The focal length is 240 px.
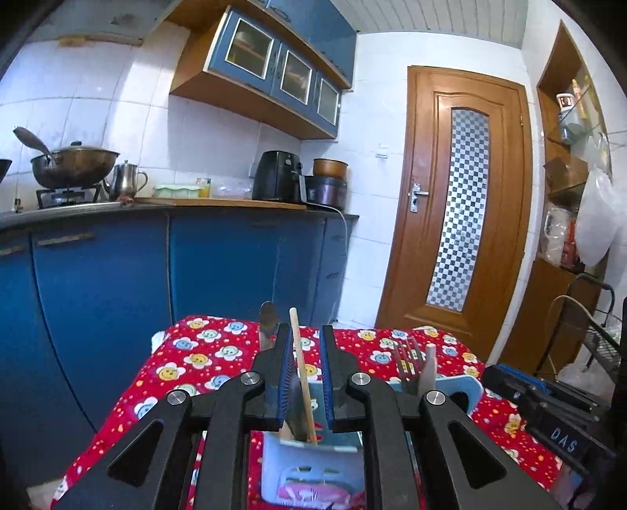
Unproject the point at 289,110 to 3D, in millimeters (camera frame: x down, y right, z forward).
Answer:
(-832, -100, 1081)

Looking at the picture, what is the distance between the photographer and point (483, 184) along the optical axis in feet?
3.592

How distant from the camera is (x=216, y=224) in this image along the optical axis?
680mm

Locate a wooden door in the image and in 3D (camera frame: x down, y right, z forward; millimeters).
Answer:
(459, 212), at (-333, 901, 1211)

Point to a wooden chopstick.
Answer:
[301, 373]

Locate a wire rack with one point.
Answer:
(599,334)

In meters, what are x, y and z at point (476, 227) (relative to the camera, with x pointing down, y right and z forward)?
(-0.244, 0.998, 1.171)

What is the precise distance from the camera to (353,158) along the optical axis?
1501mm

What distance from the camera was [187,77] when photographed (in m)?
0.673

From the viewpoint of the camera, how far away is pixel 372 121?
1.375m

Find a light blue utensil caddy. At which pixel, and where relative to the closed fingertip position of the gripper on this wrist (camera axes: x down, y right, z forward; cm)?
(313, 463), offset (8.2, 0.4, -1.9)

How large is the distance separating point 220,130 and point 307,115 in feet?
1.630

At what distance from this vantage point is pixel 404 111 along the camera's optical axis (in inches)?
49.20

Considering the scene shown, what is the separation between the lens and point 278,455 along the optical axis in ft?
0.365

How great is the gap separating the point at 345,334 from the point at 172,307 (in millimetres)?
486

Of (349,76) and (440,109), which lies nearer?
(440,109)

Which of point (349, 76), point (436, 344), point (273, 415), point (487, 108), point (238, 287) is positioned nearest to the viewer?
point (273, 415)

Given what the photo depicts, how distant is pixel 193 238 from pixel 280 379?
2.084 feet

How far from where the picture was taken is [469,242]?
1.208 metres

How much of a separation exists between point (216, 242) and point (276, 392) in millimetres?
688

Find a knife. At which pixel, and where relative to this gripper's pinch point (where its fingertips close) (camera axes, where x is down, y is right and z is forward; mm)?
[268,326], offset (3, -26, 27)

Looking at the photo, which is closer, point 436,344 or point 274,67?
point 436,344
